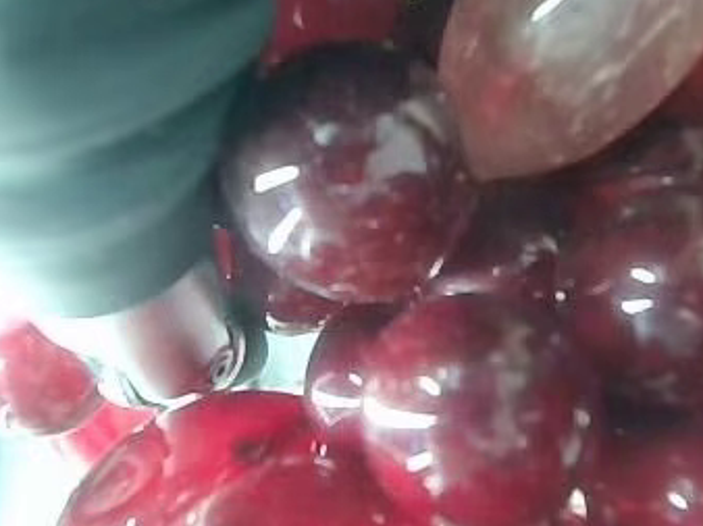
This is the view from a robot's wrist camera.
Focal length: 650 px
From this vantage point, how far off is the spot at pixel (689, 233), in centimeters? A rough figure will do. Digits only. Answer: 6
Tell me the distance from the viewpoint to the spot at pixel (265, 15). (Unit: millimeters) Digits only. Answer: 61
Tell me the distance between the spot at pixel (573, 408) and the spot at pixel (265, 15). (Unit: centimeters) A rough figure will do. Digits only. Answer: 5
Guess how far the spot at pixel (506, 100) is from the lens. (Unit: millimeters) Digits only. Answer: 66
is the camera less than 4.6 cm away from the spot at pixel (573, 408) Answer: no
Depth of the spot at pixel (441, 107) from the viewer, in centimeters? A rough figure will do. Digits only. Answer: 7
